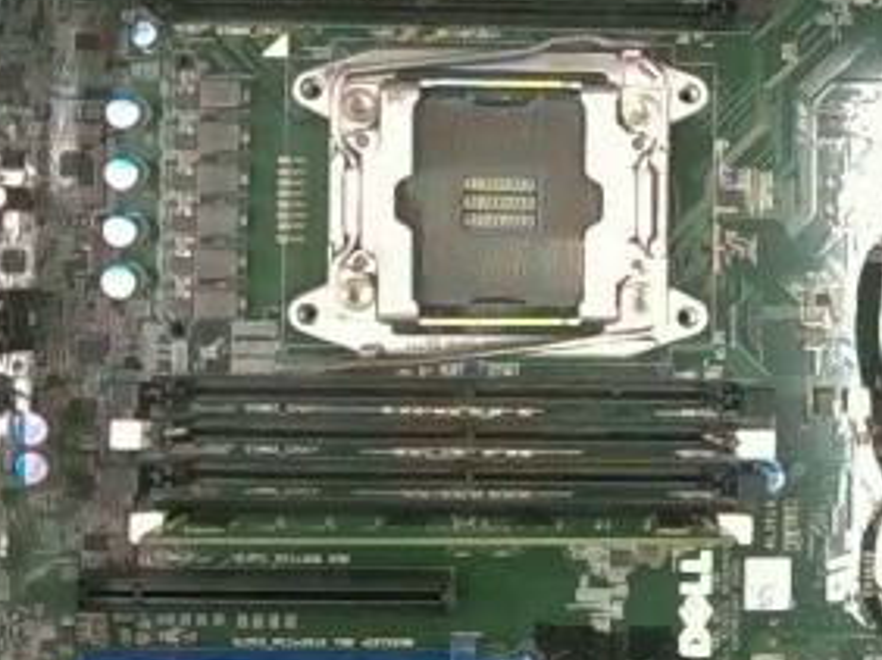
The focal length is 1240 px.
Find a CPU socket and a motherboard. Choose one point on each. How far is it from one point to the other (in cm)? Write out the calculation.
CPU socket: pixel (498, 182), depth ≈ 30.8 cm
Motherboard: pixel (380, 223), depth ≈ 30.2 cm
Difference across the image ≈ 3.1 cm
Depth difference = 30.8 − 30.2 = 0.6 cm
Total distance = √(difference across the image² + depth difference²) = √(3.1² + 0.6²) = 3.2 cm
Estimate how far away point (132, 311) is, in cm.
30.6
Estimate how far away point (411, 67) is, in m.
0.31
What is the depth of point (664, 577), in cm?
30.8
